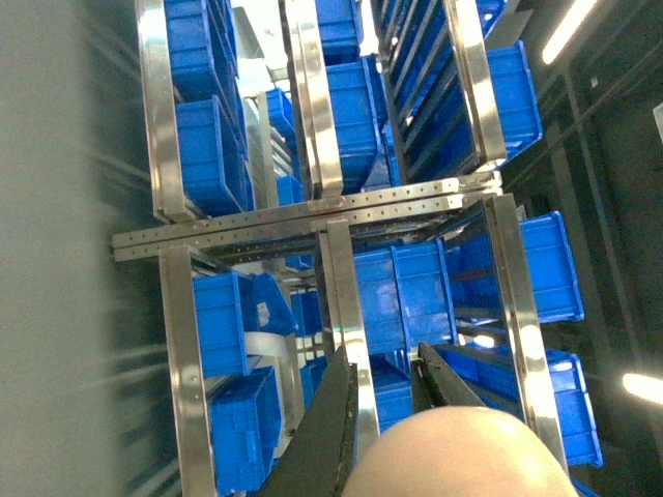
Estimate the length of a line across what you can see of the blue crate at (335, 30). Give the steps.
Real span ~ 14.9 cm
Endpoints: (320, 33), (360, 26)
Apparent span = sqrt((360 - 320)**2 + (33 - 26)**2) = 41 px
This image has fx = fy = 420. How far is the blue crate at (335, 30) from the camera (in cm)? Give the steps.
Depth = focal length * real span / apparent span = 420 * 14.9 / 41 = 152.6 cm
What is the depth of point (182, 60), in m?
1.492
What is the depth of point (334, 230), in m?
1.386
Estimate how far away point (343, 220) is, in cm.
138.5
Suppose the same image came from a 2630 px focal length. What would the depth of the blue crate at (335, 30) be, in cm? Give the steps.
Depth = focal length * real span / apparent span = 2630 * 14.9 / 41 = 955.8 cm
